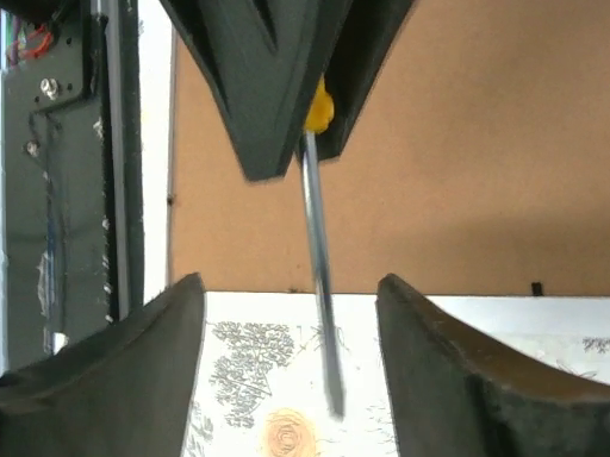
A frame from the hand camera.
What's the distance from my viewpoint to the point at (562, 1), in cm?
approx. 24.8cm
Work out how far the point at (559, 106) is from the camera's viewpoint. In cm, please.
approx. 24.5cm
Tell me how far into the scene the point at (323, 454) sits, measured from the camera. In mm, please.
approx. 303mm
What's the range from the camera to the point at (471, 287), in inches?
approx. 10.1in
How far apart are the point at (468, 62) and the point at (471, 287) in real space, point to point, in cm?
approx. 11.5cm
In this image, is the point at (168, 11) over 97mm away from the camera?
yes
